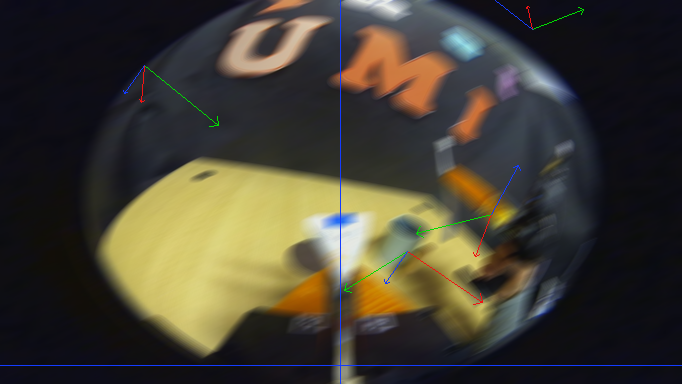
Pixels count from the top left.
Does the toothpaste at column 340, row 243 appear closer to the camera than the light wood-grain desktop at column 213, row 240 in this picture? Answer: yes
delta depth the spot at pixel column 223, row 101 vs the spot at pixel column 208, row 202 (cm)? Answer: 9.7cm
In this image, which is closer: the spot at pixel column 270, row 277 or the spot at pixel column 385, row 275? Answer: the spot at pixel column 270, row 277
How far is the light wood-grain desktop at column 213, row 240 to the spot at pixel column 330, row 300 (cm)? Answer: 27.1cm
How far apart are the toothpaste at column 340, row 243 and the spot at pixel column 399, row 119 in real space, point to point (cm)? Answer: 63.1cm
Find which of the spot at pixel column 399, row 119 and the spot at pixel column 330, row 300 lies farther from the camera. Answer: the spot at pixel column 399, row 119
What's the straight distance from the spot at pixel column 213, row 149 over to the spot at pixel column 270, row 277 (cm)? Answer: 62.4cm
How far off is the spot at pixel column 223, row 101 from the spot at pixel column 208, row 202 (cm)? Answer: 43.3cm
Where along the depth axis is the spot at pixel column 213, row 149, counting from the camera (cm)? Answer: 52.9cm
